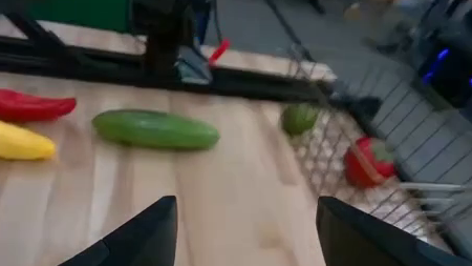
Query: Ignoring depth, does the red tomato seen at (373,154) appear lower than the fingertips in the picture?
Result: no
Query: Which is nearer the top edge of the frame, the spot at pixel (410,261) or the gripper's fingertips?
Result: the gripper's fingertips
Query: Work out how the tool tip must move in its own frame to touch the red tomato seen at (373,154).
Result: 19.3 centimetres to the right, 10.5 centimetres down, 34.2 centimetres forward
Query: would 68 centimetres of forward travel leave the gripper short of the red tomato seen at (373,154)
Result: no
